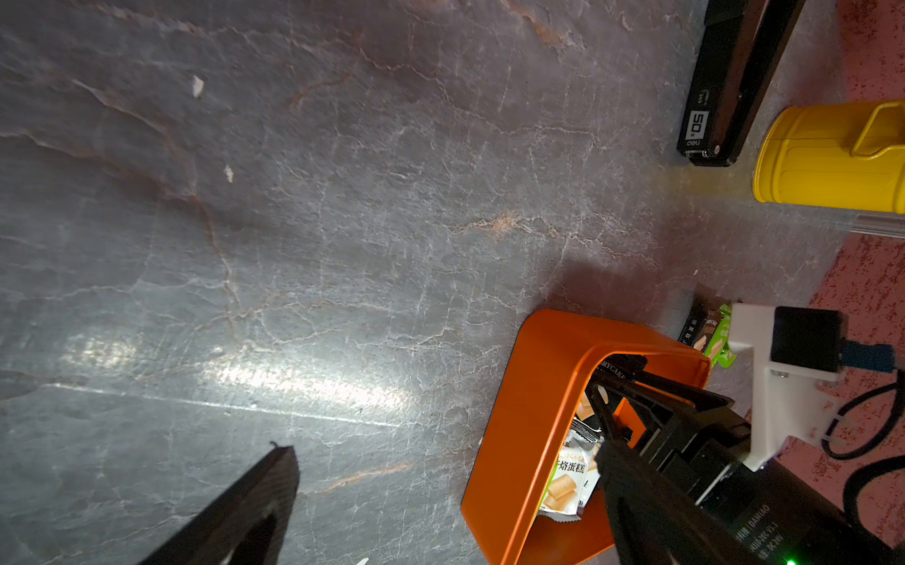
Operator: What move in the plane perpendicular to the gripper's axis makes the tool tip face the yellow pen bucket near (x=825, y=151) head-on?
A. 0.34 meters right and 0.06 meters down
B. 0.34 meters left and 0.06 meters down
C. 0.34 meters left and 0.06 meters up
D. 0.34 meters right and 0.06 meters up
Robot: D
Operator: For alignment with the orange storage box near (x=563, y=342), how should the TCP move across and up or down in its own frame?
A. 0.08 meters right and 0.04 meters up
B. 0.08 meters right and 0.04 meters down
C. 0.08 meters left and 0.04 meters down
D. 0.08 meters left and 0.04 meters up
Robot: B
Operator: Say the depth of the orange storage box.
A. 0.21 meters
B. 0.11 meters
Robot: A
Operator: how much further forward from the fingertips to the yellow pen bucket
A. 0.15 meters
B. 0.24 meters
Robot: B
